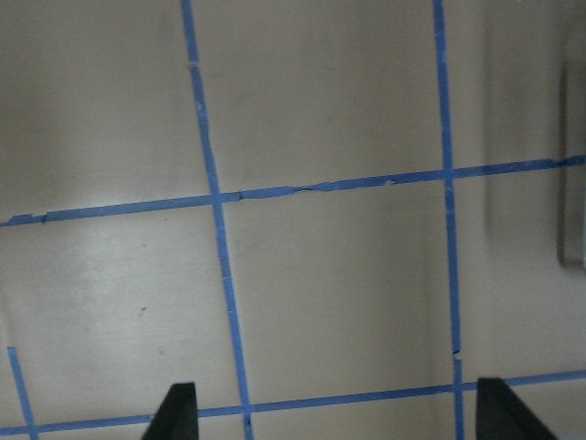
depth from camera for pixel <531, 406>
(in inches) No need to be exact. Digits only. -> 20
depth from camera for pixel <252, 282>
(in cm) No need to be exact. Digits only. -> 49
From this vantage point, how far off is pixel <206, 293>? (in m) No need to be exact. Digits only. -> 0.49
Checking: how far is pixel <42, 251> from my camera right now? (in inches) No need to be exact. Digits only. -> 19
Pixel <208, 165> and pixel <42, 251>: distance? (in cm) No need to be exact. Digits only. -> 20
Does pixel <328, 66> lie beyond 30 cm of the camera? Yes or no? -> Yes.
